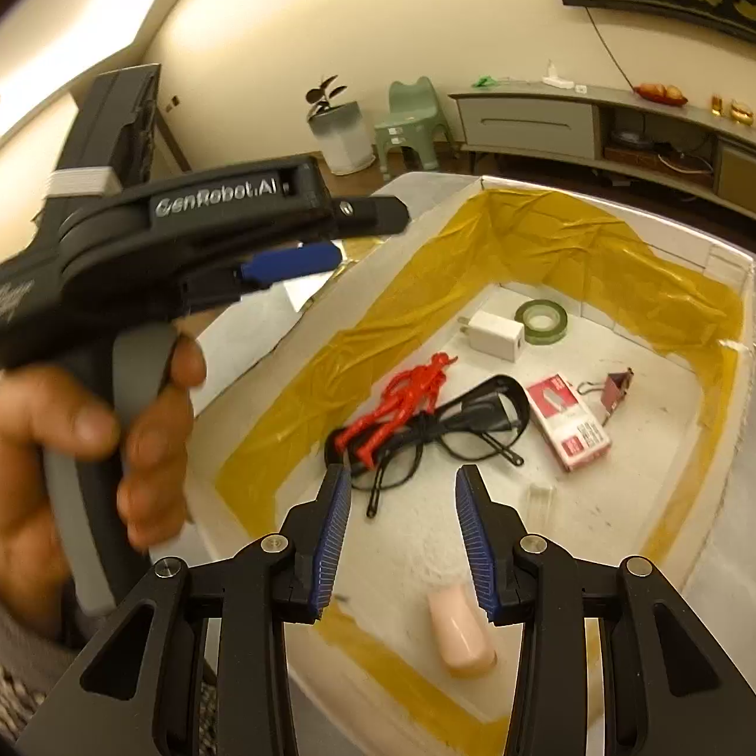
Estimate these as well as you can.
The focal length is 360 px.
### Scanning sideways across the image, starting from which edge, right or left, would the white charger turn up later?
left

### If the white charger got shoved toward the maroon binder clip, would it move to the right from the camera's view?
yes

